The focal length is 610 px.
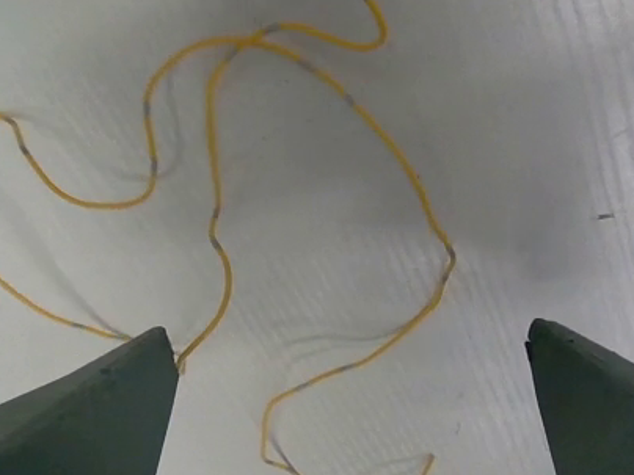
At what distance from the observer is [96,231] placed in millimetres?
187

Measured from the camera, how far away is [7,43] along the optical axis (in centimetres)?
16.6

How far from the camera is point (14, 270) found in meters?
0.201

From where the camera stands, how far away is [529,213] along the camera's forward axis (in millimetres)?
155

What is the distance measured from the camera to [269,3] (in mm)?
147

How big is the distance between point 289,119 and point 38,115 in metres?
0.071

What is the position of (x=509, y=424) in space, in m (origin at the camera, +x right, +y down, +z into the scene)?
(0.061, 0.059, 0.187)

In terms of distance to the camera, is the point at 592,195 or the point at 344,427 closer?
the point at 592,195

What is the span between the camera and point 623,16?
5.15 inches

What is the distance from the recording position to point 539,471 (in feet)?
0.632

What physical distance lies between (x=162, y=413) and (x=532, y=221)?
0.335ft

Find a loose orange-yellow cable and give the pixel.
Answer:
(451, 256)

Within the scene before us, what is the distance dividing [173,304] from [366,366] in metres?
0.063

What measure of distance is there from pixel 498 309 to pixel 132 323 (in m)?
0.115

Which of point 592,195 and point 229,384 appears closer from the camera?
point 592,195

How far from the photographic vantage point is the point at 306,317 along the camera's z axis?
0.185 meters

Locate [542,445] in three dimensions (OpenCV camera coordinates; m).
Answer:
(0.072, 0.067, 0.188)

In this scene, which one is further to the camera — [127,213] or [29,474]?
[127,213]
